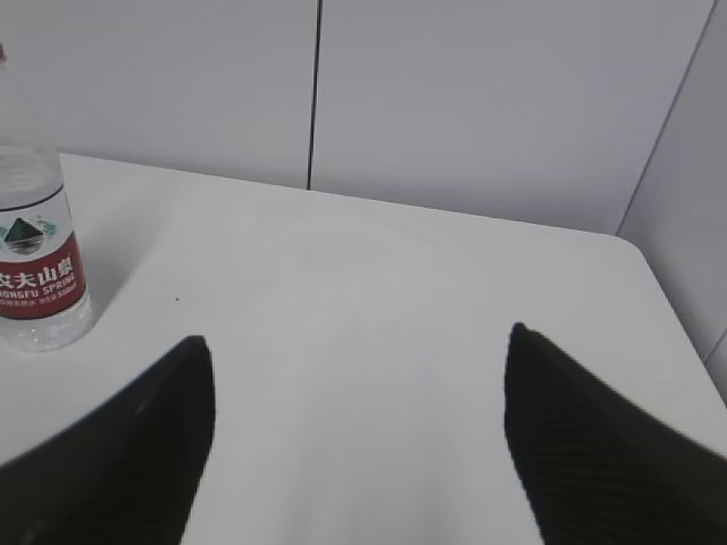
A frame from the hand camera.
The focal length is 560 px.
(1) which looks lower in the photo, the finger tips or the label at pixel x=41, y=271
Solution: the finger tips
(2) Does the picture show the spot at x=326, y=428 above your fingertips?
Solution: no
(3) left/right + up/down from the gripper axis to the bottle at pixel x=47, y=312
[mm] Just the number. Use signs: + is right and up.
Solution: [-203, -118]
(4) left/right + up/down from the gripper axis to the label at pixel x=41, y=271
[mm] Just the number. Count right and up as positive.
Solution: [-197, -85]
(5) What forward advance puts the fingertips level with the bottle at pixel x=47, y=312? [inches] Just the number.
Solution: 9.0
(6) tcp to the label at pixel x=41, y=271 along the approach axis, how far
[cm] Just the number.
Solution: 22.3
